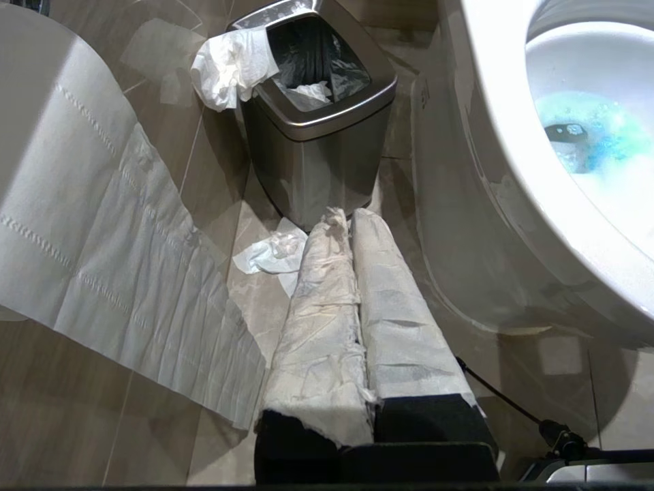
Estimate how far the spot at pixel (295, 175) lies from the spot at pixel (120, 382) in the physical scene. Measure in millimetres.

359 millimetres

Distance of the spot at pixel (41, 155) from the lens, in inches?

I'd say 5.5 inches.

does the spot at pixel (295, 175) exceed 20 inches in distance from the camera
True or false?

true

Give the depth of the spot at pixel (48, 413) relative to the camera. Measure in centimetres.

Approximately 28.5 centimetres.

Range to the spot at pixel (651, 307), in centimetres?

It's about 32.6 centimetres away.

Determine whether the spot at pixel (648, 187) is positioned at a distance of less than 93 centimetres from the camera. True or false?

true

